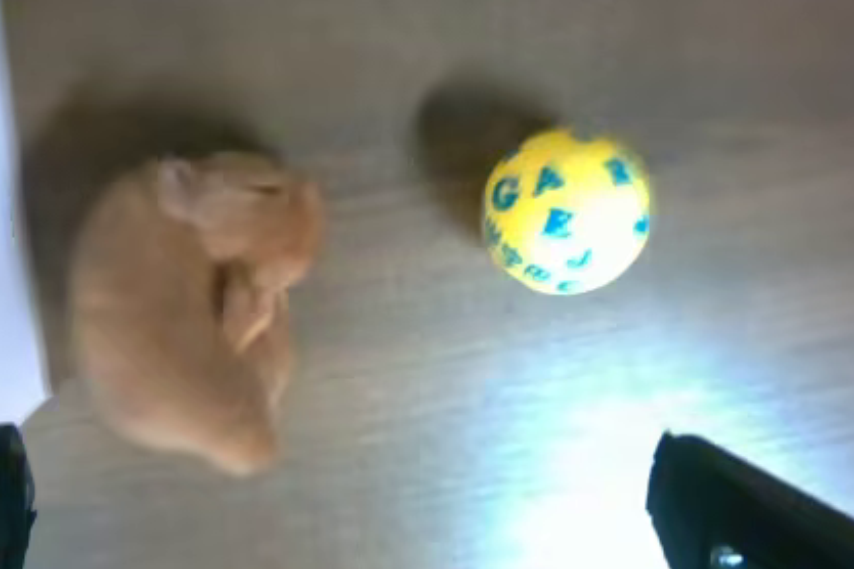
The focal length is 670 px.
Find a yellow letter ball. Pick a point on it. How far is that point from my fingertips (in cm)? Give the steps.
Where the fingertips would meet: at (346, 464), depth ≈ 9.5 cm
Yellow letter ball: at (566, 205), depth ≈ 24.2 cm
Forward = object depth - fingertip depth = 24.2 - 9.5 = 14.7 cm
Right of the fingertips ≈ 8.0 cm
Down from the fingertips ≈ -4.0 cm
Total distance = √(forward² + right² + down²) = √(14.7² + 8.0² + (-4.0)²) = 17.2 cm
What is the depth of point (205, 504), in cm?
29.9
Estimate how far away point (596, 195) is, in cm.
24.2
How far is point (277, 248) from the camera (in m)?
0.233
